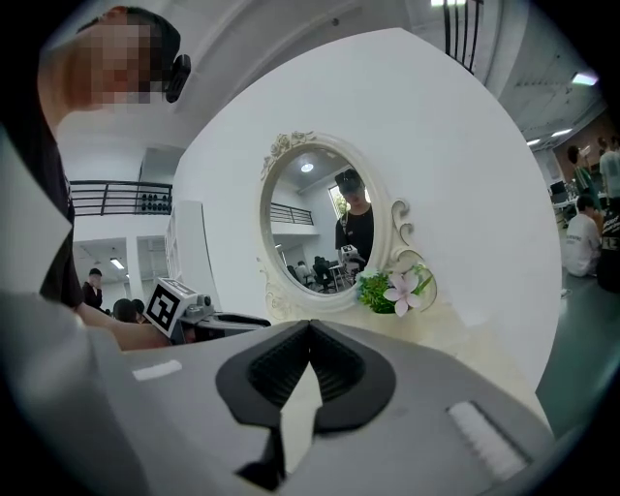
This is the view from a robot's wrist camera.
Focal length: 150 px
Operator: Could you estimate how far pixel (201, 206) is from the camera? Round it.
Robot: 117 cm.
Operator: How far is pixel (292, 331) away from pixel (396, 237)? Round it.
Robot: 38 cm.
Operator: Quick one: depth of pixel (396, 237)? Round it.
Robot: 36 cm.
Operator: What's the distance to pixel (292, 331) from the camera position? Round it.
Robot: 9 cm.
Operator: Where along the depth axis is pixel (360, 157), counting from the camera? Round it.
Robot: 39 cm.
